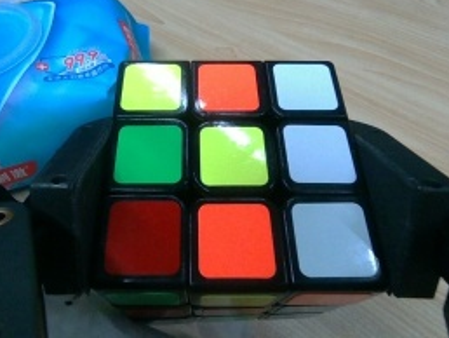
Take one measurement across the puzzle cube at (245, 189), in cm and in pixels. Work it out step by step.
Real span ≈ 5.9 cm
Edge pixels: (108, 189), (364, 189)
Span in the image = 364 - 108 = 256 px
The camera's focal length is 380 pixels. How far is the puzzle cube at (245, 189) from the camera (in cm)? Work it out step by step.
Distance from the camera = focal length × real span / span in the image = 380 × 5.9 / 256 = 8.8 cm
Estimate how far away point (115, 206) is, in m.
0.086
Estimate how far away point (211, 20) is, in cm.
34.8
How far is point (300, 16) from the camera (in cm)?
34.1
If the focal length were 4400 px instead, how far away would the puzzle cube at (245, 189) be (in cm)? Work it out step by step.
Distance from the camera = focal length × real span / span in the image = 4400 × 5.9 / 256 = 101.4 cm
